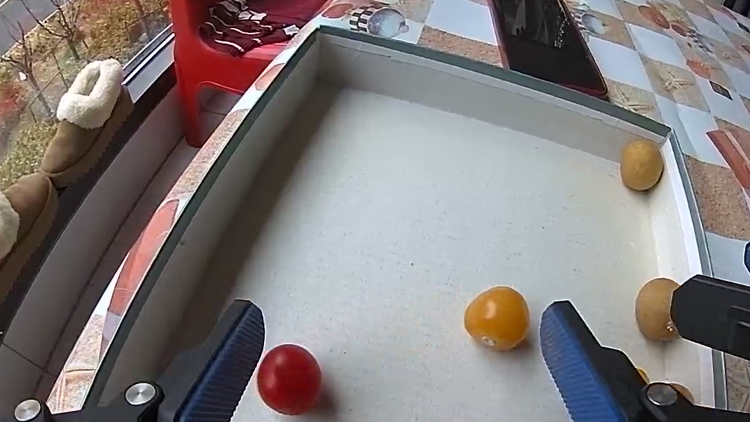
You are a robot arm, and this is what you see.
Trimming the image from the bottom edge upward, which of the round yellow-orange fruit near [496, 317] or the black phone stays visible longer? the black phone
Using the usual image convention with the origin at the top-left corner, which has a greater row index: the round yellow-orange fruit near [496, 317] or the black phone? the round yellow-orange fruit
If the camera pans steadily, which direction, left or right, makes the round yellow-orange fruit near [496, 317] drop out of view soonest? left
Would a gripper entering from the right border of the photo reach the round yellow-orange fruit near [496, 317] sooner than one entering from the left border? yes
